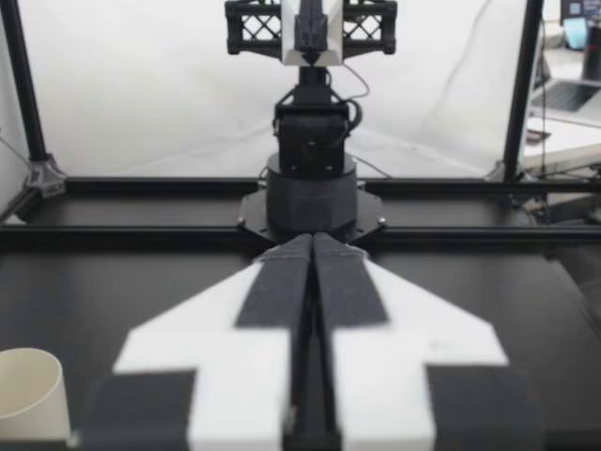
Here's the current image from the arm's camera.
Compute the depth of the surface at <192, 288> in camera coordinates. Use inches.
26.0 in
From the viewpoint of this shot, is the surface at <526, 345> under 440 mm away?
nope
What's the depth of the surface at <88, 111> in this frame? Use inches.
35.1 in
